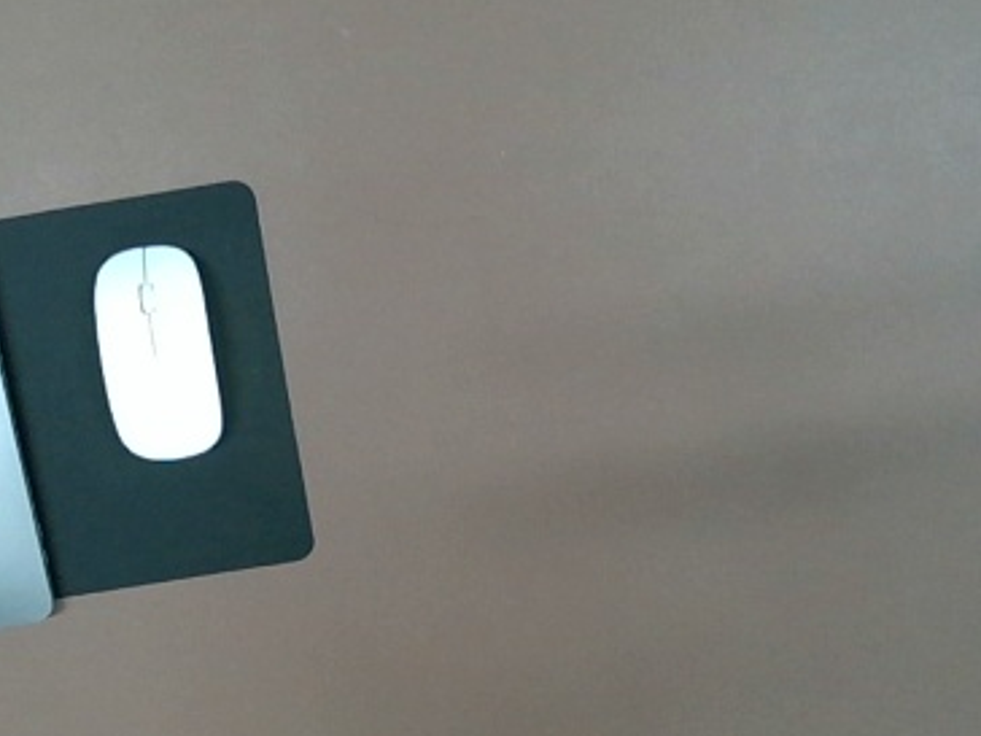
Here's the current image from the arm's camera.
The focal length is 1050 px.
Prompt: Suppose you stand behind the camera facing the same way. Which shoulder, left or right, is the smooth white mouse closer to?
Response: left

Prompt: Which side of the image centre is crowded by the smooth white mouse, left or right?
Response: left

